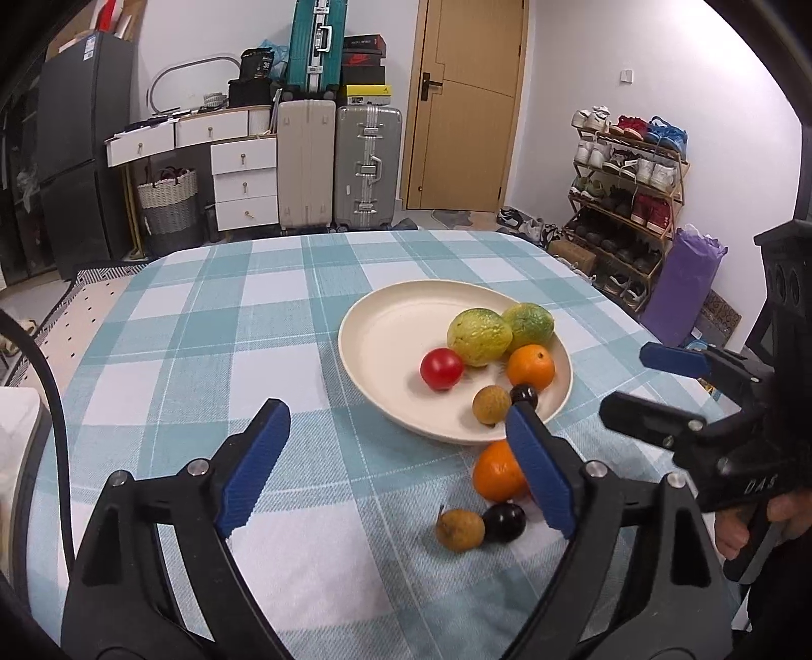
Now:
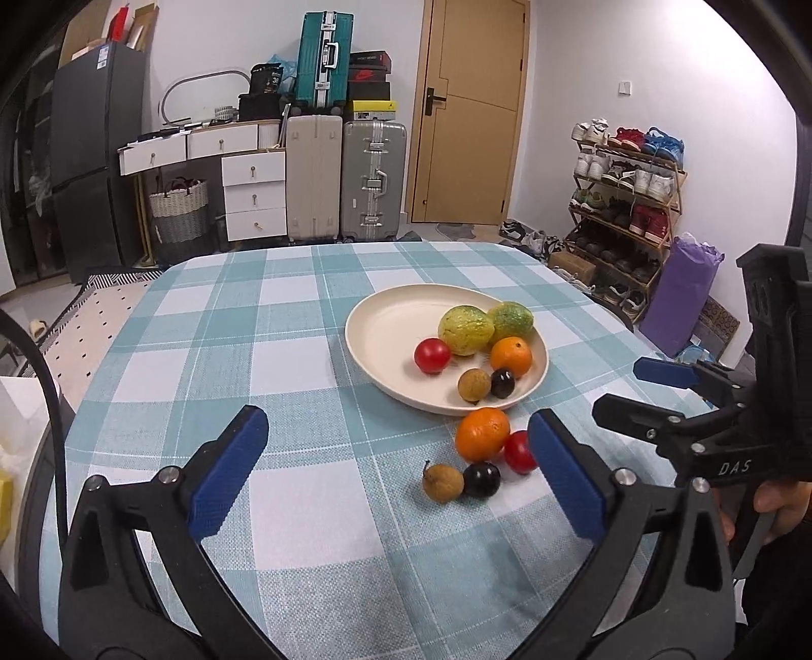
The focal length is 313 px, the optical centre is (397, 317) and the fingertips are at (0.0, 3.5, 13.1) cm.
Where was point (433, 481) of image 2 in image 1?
[449, 531]
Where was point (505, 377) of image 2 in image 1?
[527, 394]
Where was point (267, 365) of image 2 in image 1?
[249, 381]
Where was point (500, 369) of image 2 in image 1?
[520, 384]
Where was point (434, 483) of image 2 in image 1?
[451, 534]
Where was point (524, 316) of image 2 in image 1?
[545, 320]
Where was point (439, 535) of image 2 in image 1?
[456, 587]
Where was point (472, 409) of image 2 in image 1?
[493, 438]
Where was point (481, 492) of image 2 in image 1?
[503, 536]
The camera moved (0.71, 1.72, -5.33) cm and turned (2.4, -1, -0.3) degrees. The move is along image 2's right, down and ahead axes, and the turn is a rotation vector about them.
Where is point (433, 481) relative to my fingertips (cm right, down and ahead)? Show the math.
Match in image 1: (449, 531)
Lens distortion: too large to triangulate
Estimated depth: about 19.8 cm
Right of the camera: about 2.5 cm
Down from the camera: about 11.5 cm
From the fingertips = (right, down, depth) - fingertips = (2.5, 11.5, 19.8) - (0.0, 3.5, 13.1) = (2.5, 8.0, 6.7) cm
Between the fingers? no
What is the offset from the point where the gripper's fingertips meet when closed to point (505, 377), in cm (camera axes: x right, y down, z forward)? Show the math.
Match in image 1: (527, 394)
Lens distortion: too large to triangulate
Estimated depth: about 28.9 cm
Right of the camera: about 10.6 cm
Down from the camera: about 5.8 cm
From the fingertips = (right, down, depth) - fingertips = (10.6, 5.8, 28.9) - (0.0, 3.5, 13.1) = (10.6, 2.3, 15.8) cm
Between the fingers? no
